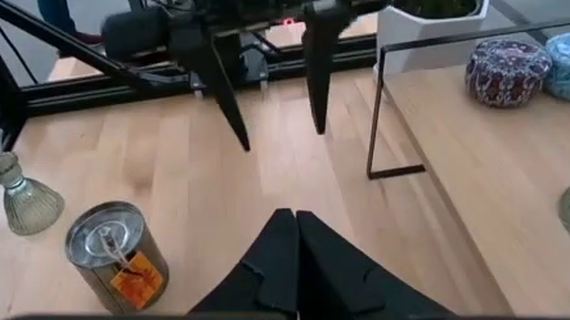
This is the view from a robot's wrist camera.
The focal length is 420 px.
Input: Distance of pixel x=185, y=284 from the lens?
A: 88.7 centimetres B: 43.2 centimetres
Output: B: 43.2 centimetres
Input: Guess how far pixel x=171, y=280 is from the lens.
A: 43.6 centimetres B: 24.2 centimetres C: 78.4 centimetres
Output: A: 43.6 centimetres
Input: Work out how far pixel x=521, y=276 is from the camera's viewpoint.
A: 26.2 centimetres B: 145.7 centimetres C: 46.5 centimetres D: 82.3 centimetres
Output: A: 26.2 centimetres
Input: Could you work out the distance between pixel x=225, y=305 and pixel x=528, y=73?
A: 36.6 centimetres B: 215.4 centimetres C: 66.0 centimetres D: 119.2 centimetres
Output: A: 36.6 centimetres
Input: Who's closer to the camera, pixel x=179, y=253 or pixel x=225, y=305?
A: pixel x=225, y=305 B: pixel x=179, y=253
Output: A: pixel x=225, y=305
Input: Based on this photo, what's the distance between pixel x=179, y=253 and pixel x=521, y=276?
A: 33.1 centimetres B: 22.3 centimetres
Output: A: 33.1 centimetres
